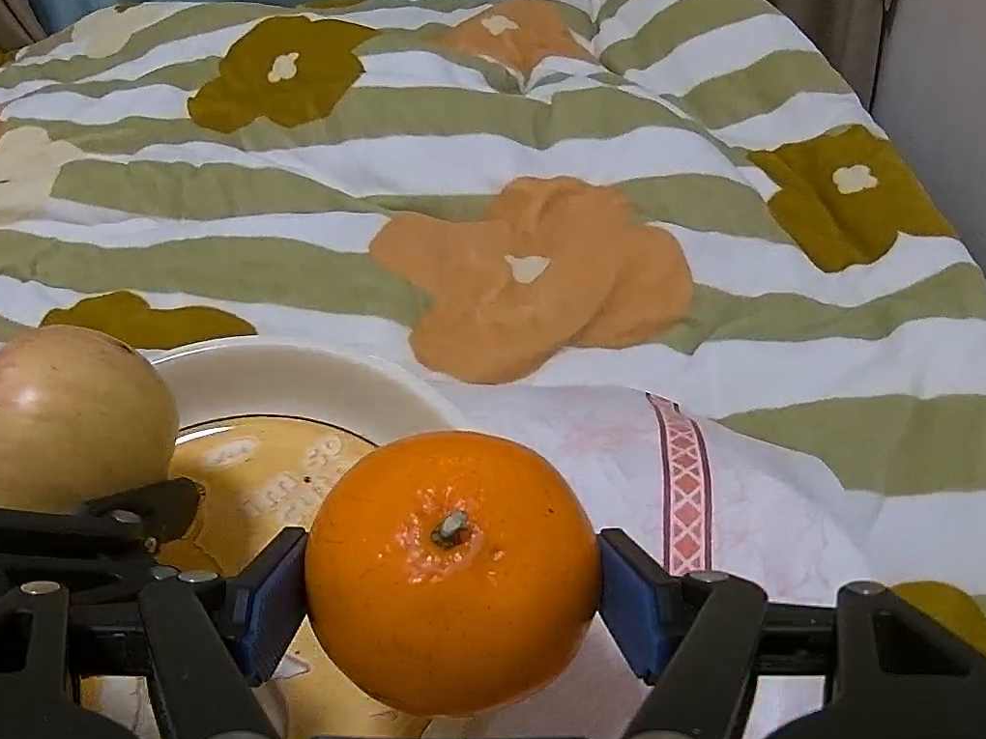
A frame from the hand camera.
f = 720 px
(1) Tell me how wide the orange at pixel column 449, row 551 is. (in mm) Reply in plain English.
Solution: To fit around the orange at pixel column 449, row 551, the fingers should spread 52 mm.
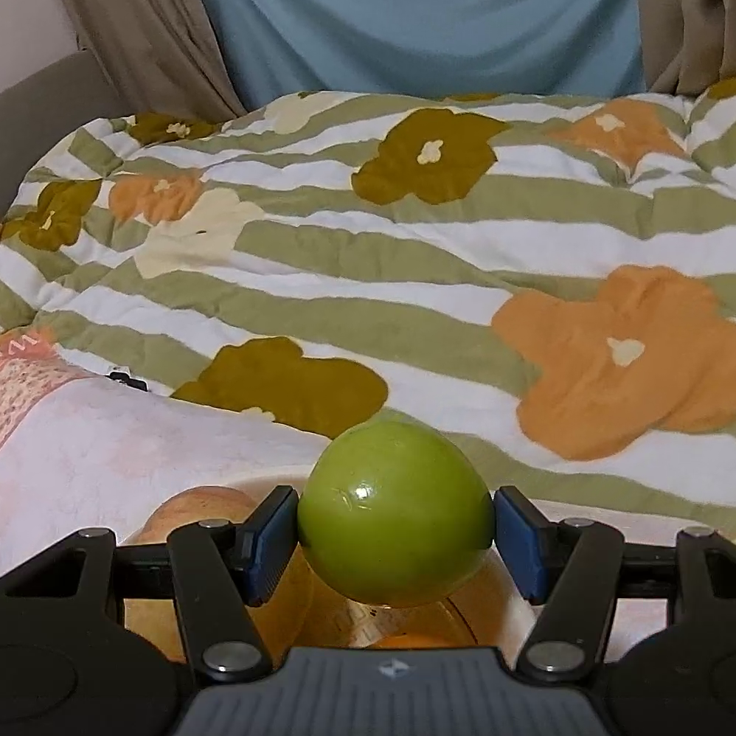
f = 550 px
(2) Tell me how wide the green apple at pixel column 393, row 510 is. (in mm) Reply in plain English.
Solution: To fit around the green apple at pixel column 393, row 510, the fingers should spread 46 mm.
